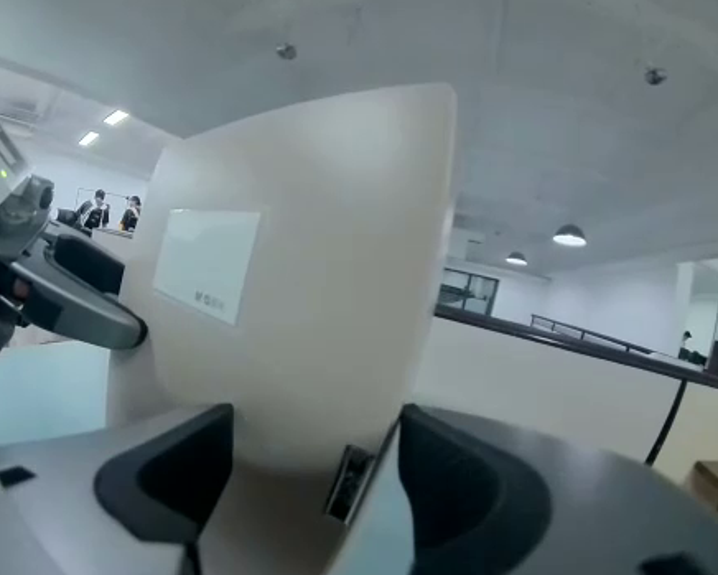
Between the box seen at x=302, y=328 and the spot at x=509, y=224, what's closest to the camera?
Closer: the box seen at x=302, y=328

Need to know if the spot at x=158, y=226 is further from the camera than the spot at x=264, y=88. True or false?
False

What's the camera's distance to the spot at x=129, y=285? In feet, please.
That's 0.5 ft.

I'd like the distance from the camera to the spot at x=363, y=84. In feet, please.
9.1 ft, roughly.

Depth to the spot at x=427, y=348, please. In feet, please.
I'd say 2.3 ft.

